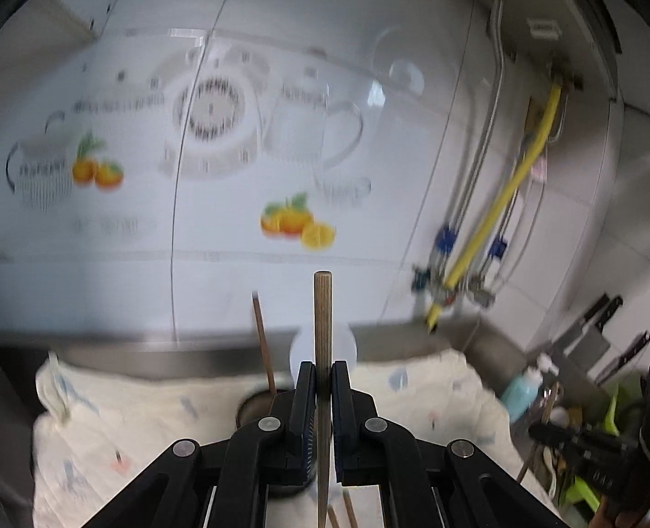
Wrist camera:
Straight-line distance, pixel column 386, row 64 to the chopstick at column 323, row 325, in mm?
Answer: roughly 334mm
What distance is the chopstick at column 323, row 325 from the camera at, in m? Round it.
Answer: roughly 0.11m
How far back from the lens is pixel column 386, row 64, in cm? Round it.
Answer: roughly 28cm
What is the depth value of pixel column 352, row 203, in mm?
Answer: roughly 355mm
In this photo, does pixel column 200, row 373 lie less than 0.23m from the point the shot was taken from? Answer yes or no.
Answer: no
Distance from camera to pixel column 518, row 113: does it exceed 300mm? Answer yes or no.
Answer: yes
